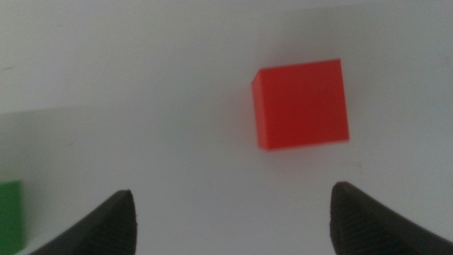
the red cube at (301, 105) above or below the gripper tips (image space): above
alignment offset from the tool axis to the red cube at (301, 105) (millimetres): 43 to the right / 10 up
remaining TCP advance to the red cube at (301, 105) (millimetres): 92
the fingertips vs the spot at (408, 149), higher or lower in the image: lower
